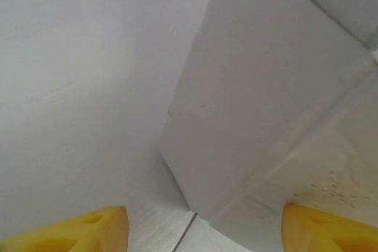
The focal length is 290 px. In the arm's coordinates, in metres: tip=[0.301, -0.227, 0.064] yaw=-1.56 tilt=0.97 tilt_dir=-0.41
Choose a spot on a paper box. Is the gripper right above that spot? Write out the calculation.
Paper box: pixel (270, 107)
Where the gripper would land: (147, 223)
Gap right in the image ≈ -0.001 m
Gap up in the image ≈ 0.027 m
Image right, in the arm's axes = (cos(yaw), sin(yaw)) = (cos(-1.56), sin(-1.56)) = (0.011, -1.000)
Image up, in the arm's axes = (-sin(yaw), cos(yaw)) = (1.000, 0.011)
Move = gap right * image right + gap up * image up = -0.001 * (0.011, -1.000) + 0.027 * (1.000, 0.011) = (0.027, 0.001) m
Goal = tip + move = (0.301, -0.227) + (0.027, 0.001) = (0.328, -0.226) m
Distance to move = sqrt(0.027^2 + 0.001^2) = 0.027 m
Lined up (within 0.02 m)? 0.027 >= 0.02, so no
